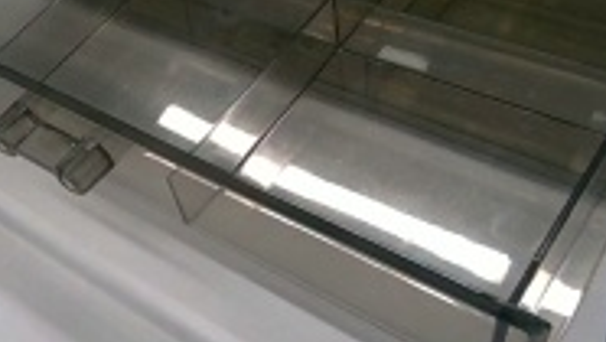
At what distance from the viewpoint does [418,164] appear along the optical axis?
0.214 metres

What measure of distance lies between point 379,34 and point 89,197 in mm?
98

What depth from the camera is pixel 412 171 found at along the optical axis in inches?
8.36

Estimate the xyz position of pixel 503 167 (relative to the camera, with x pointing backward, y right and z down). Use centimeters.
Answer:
(-21.0, 5.5, -0.1)

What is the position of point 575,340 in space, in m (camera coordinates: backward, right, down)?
(-0.173, 0.062, 0.040)

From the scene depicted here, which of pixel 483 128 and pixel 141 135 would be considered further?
pixel 483 128

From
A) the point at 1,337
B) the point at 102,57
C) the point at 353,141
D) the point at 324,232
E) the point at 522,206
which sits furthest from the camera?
the point at 102,57

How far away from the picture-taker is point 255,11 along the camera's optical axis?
22.7 centimetres

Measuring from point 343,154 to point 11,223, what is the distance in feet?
0.339

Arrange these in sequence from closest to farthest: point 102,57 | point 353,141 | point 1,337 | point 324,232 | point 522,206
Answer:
point 324,232 < point 1,337 < point 522,206 < point 353,141 < point 102,57

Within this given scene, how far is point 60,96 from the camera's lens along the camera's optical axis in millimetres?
161

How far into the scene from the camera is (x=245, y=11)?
9.02 inches

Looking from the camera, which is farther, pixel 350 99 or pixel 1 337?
pixel 350 99

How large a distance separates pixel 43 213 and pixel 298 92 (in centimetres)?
9.1

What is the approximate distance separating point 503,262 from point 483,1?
65mm

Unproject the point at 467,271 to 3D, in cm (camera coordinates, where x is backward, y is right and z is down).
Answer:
(-18.7, 4.1, 2.6)

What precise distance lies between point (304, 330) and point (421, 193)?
0.180 ft

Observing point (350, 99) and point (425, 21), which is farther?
point (350, 99)

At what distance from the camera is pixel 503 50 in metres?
0.188

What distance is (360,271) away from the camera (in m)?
0.128

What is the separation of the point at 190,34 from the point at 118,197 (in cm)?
7.2

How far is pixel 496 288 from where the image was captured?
7.25 inches

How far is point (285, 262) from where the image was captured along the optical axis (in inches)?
5.83
